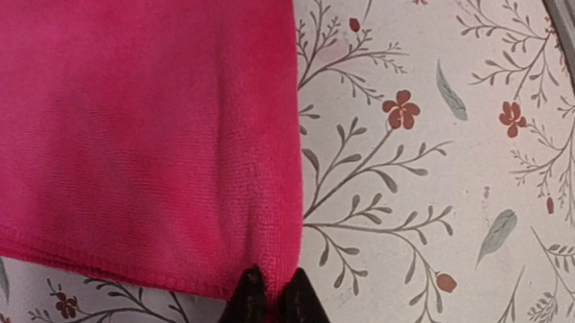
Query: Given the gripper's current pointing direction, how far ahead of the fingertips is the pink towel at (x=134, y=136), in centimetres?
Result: 4.7
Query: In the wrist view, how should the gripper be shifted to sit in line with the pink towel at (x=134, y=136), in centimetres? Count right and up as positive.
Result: [-5.7, 2.5]
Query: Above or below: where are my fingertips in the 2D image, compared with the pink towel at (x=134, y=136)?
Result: below
